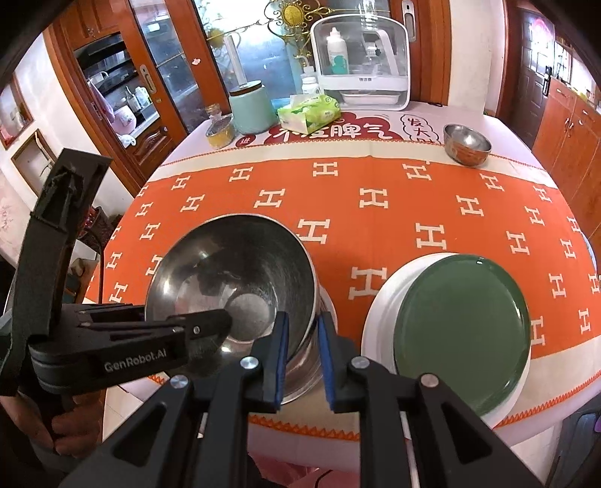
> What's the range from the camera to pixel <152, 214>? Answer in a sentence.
The camera depth at pixel <152, 214> is 17.2 inches.
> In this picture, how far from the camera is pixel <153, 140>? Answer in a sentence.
From the viewpoint of this photo, pixel <153, 140> is 46.6 inches away.
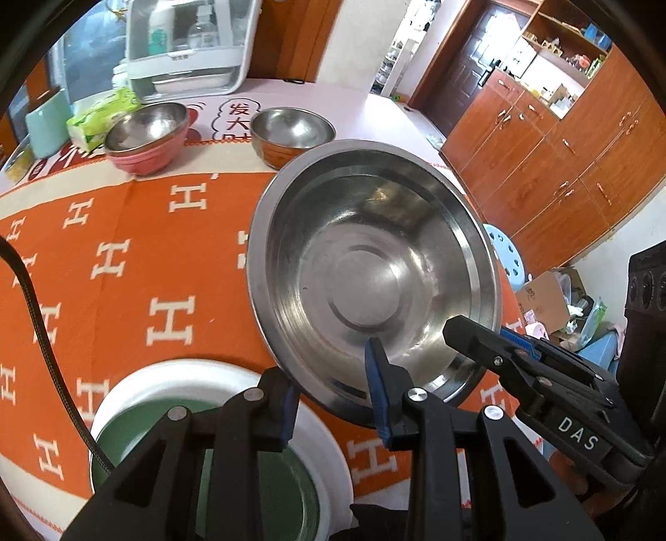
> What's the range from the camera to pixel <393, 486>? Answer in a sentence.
The camera depth at pixel <393, 486> is 7.0 inches.
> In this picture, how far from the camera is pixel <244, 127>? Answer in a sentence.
From the viewpoint of this photo, pixel <244, 127> is 13.4 inches away.
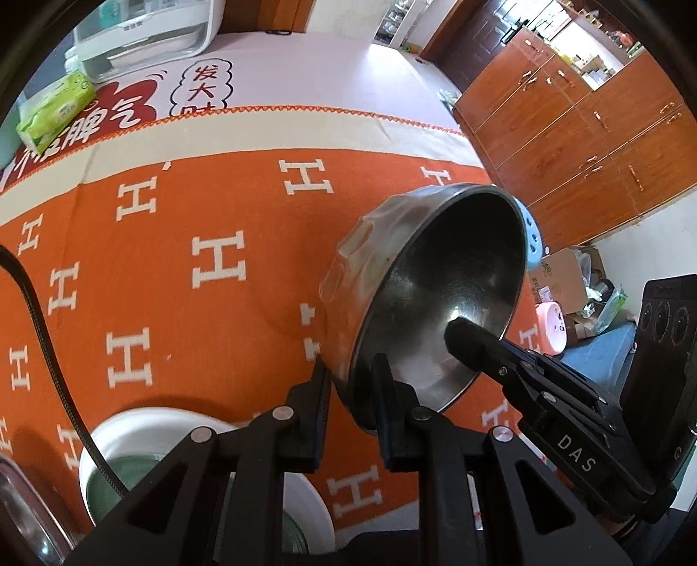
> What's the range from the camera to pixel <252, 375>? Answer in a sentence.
The camera depth at pixel <252, 375> is 7.4 inches.
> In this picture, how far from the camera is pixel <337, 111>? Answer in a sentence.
From the viewpoint of this photo, pixel <337, 111> is 11.2 inches away.
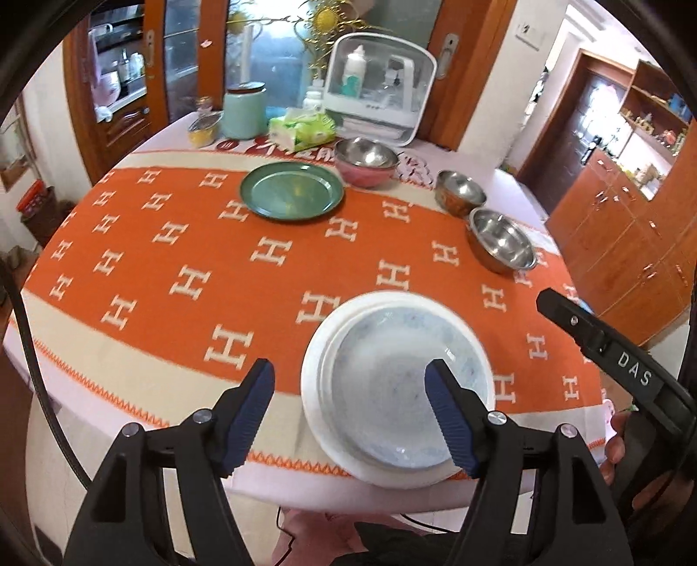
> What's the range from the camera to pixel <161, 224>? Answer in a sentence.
The camera depth at pixel <161, 224> is 13.6 inches.
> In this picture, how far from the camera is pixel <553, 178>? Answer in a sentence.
From the viewpoint of this photo, pixel <553, 178> is 84.4 inches away.
